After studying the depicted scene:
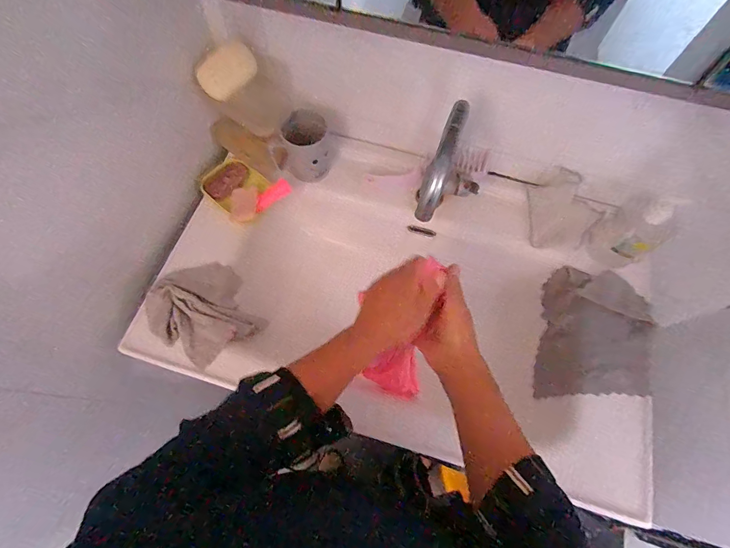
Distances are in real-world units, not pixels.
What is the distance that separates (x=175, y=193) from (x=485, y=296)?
0.61m

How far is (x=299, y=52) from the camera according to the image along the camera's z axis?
58.6cm

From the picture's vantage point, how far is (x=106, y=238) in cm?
51.7

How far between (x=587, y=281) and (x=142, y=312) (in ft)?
2.38

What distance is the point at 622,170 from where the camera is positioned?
2.007 ft

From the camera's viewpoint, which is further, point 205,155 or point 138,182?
point 205,155

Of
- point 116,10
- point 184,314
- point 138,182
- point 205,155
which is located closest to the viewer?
point 116,10

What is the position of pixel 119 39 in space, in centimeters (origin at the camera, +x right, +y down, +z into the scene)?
(-26.2, -24.9, 38.7)

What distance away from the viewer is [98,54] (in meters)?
0.37

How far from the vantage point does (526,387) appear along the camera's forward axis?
0.65 m

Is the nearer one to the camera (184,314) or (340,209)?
(184,314)

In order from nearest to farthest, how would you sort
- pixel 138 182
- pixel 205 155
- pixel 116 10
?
1. pixel 116 10
2. pixel 138 182
3. pixel 205 155

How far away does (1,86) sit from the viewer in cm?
27.4

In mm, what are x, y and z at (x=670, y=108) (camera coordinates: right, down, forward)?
(446, -241, 548)

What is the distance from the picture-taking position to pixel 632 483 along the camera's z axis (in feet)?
1.68

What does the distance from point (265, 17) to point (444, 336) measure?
536 millimetres

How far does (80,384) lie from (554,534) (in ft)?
2.15

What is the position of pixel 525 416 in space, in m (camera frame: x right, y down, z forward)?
(0.267, 0.237, 0.623)

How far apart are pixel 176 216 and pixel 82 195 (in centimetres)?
19.0

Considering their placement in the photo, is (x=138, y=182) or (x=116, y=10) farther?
(x=138, y=182)

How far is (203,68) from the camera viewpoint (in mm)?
569

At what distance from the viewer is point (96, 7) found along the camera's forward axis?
0.34 metres

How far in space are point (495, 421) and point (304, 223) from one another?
0.47 m
